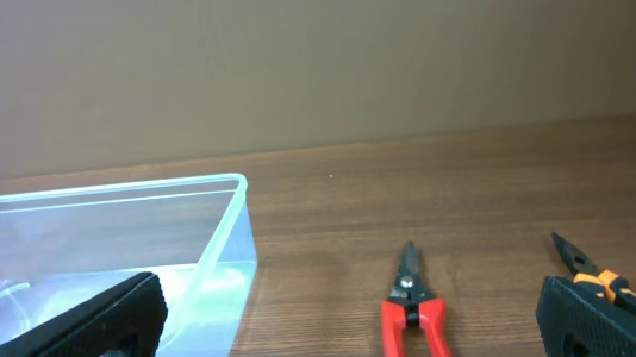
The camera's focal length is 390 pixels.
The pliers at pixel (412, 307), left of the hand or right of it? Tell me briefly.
Pretty sure it's right.

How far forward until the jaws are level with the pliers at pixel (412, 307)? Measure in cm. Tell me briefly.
15.4 cm along the approach axis.

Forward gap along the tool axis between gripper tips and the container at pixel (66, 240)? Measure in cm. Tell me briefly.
22.9 cm or so.

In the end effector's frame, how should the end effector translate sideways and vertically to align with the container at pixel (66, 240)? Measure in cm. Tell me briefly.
The gripper should go 28.0 cm left and 16.2 cm down.

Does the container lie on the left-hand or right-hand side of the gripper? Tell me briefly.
Left, that's it.

